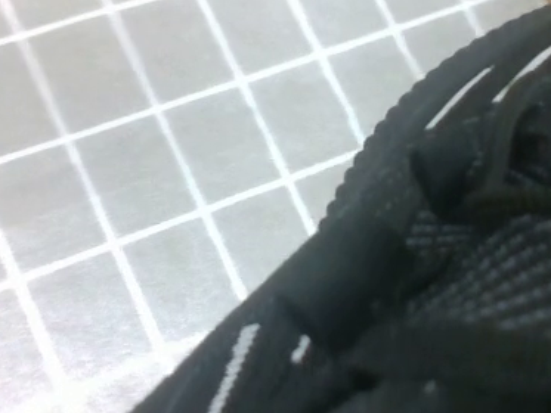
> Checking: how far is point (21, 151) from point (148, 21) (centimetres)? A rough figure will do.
8
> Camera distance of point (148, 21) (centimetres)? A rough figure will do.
40
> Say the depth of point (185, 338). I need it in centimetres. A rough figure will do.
36
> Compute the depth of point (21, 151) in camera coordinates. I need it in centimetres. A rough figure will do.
37
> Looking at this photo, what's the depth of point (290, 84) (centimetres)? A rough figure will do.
40
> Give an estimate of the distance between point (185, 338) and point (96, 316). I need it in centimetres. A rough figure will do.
4
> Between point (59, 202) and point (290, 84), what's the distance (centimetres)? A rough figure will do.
11
